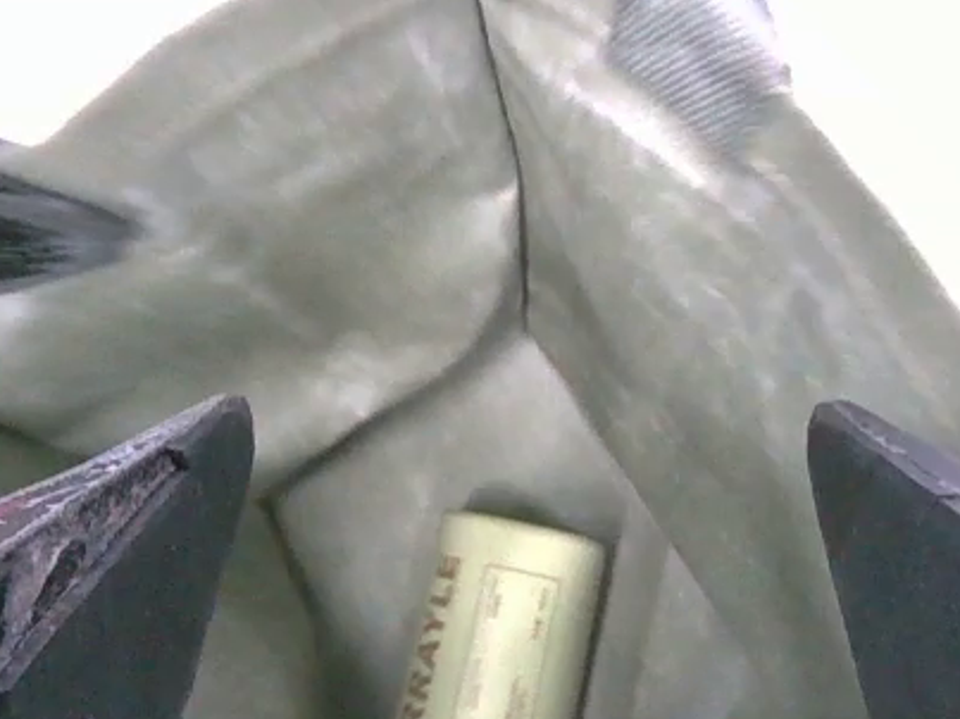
How far is the fingertip position from the pale yellowish bottle at <489, 684>? (Unit: inches) -> 8.8 in
